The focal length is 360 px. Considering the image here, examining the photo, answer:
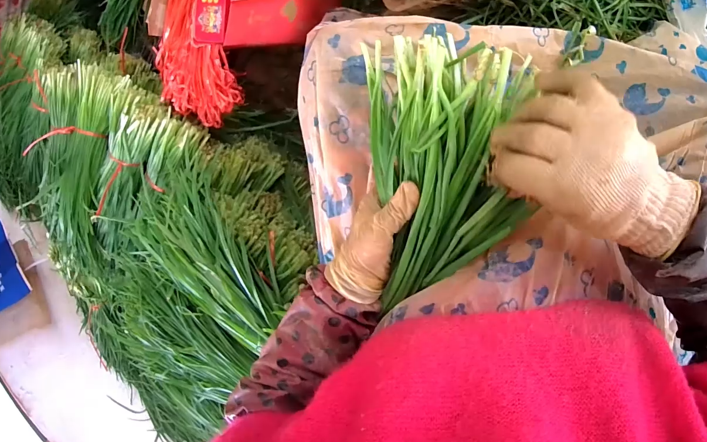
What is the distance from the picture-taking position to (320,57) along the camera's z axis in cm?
33.9

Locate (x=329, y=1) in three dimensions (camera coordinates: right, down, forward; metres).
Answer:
(-0.068, -0.458, 0.661)

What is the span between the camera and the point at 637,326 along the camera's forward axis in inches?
7.72

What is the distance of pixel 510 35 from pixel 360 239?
281mm

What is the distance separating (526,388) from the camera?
182 mm

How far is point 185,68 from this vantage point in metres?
0.459

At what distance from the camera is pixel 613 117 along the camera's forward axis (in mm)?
172

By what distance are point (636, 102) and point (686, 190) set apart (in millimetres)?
204

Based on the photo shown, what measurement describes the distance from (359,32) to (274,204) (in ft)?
1.216

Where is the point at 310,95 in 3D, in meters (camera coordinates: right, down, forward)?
(-0.050, -0.135, 0.374)

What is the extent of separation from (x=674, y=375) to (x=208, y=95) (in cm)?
61.4

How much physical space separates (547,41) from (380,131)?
0.241 m

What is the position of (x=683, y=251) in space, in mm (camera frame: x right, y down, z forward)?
(217, 28, 164)

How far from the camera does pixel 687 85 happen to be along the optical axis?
252 millimetres

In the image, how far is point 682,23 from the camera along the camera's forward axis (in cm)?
33.1

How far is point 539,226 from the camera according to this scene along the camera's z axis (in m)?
0.272

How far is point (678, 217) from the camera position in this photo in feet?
0.541
